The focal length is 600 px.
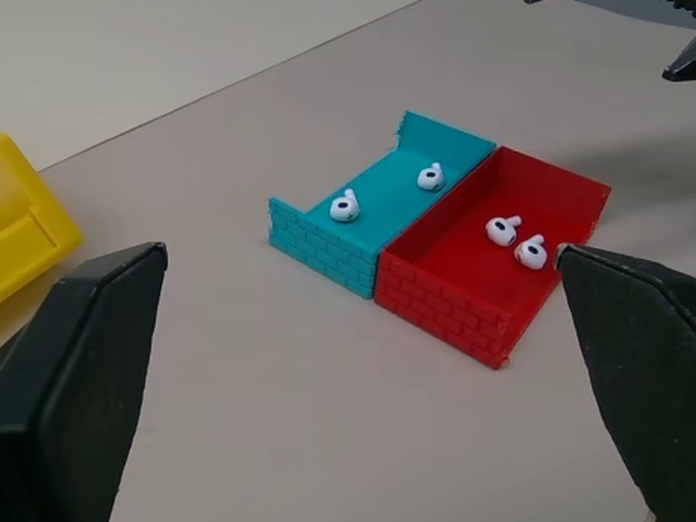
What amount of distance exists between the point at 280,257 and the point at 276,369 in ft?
0.250

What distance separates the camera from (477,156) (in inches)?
15.17

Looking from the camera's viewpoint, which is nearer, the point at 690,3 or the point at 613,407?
the point at 613,407

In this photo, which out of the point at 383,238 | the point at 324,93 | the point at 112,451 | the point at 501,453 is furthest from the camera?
the point at 324,93

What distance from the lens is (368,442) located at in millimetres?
244

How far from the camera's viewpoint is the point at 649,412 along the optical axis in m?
0.082

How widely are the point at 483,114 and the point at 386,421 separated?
30.0 centimetres

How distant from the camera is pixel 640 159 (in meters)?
0.431

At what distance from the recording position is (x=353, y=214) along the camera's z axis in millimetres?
346

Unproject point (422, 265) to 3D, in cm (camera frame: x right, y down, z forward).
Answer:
(4.0, 0.2, 32.5)

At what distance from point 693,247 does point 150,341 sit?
35.0cm

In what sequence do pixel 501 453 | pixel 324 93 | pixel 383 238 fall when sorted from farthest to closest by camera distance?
pixel 324 93, pixel 383 238, pixel 501 453

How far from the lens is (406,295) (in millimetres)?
288

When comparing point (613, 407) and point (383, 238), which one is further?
point (383, 238)

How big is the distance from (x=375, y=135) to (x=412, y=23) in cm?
25.7

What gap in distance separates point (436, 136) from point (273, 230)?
0.139m

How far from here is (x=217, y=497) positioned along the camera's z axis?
8.77 inches

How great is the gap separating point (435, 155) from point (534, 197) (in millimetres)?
71

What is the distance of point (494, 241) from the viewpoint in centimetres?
34.3

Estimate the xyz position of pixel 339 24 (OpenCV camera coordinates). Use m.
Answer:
(-0.009, -0.244, 0.606)

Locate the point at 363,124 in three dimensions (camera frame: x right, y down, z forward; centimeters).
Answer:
(1.1, -10.2, 44.4)

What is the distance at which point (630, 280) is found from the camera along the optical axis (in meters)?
0.086

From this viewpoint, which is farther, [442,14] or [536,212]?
[442,14]
